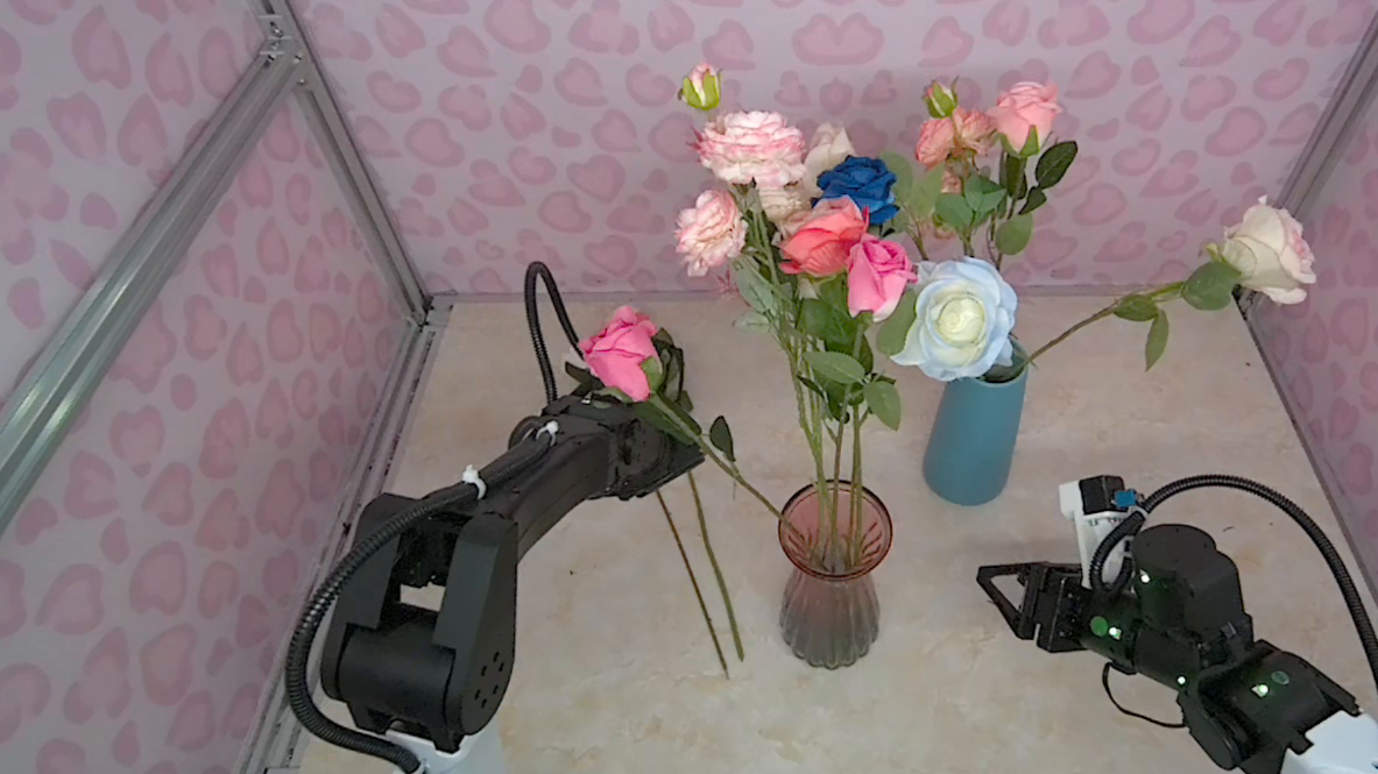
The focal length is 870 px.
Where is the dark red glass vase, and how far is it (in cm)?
(834, 533), 79.8 cm
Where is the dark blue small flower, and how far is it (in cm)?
(867, 180), 68.7 cm
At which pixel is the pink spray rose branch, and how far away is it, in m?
(990, 190), 0.787 m
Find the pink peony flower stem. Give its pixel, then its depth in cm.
(744, 156), 60.6 cm
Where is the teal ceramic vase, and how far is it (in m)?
(972, 445), 0.988 m
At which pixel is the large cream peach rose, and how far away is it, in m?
(831, 146), 0.748 m
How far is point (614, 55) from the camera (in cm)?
99.5
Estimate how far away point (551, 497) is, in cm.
60.8
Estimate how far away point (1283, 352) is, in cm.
120.4
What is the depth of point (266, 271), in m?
0.94
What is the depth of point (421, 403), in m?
1.13
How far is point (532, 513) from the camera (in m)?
0.58
